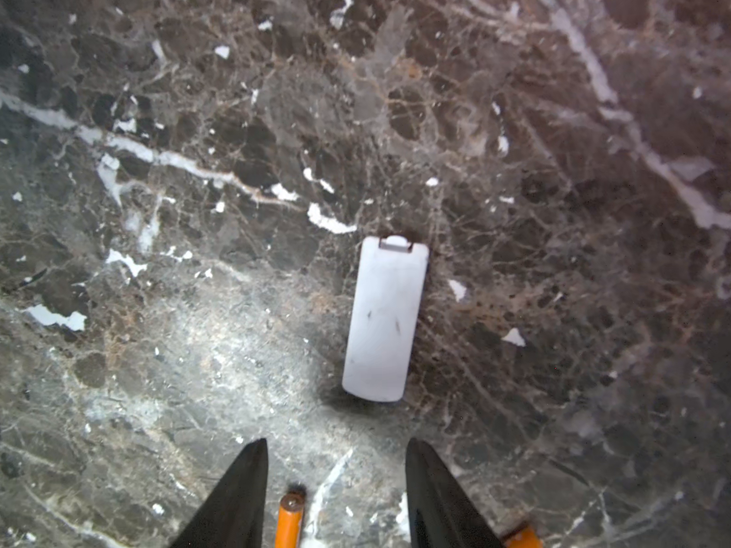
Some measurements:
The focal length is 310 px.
[INFO] distance from the spot at pixel x=172, y=57 to the tabletop at x=137, y=238 (cm): 7.4
[INFO] the tabletop at x=137, y=238 depth from viewpoint (cm): 12.8
[INFO] the spot at pixel x=647, y=216 camera depth (cm): 12.6
[INFO] camera depth of the spot at pixel x=325, y=302 (cm): 12.8
